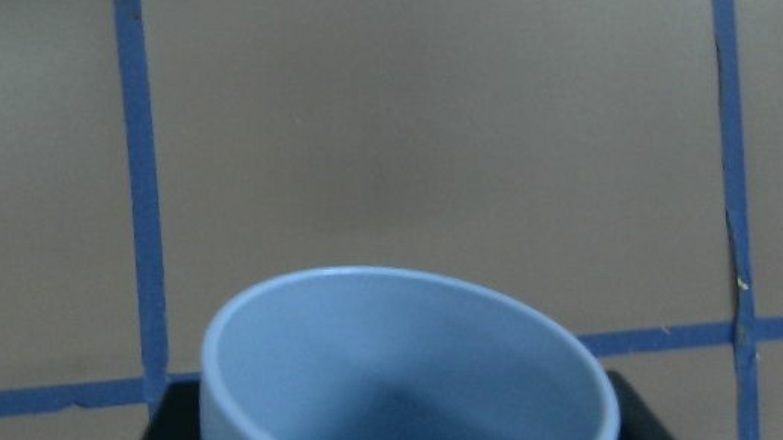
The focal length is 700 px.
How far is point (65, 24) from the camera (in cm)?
25.8
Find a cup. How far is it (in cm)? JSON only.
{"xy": [362, 386], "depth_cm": 16.1}
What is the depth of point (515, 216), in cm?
27.9
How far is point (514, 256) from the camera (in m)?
0.279
